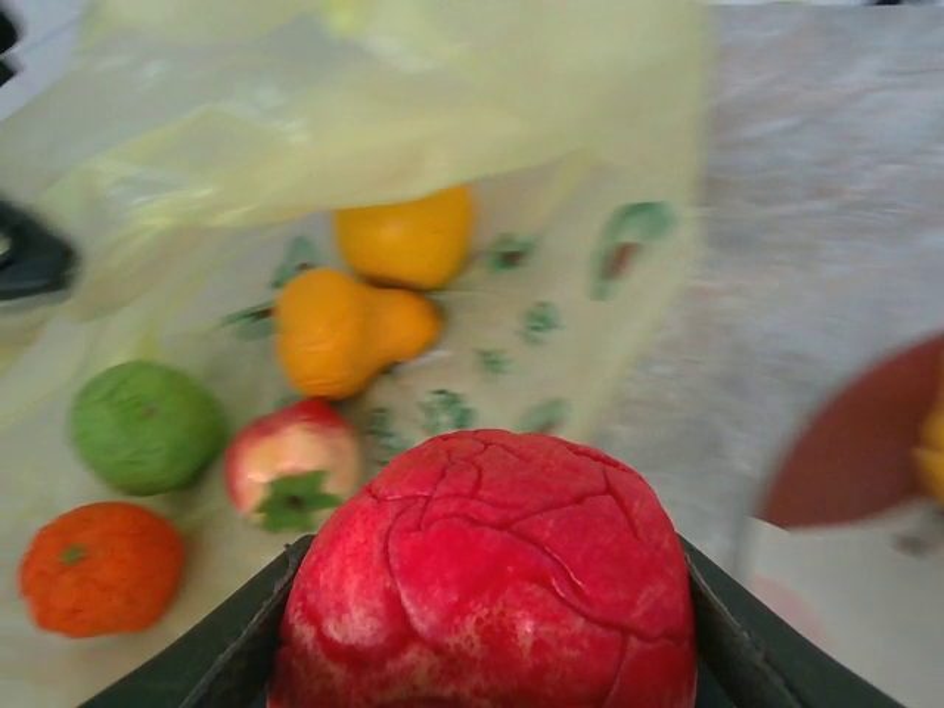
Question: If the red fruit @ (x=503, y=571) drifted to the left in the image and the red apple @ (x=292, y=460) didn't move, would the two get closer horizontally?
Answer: Yes

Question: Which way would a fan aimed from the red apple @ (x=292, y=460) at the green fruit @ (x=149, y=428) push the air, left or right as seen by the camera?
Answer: Left

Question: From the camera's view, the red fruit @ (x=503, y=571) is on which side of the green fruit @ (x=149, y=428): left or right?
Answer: Right

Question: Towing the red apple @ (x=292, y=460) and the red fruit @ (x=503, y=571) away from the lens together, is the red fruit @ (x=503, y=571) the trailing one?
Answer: Yes

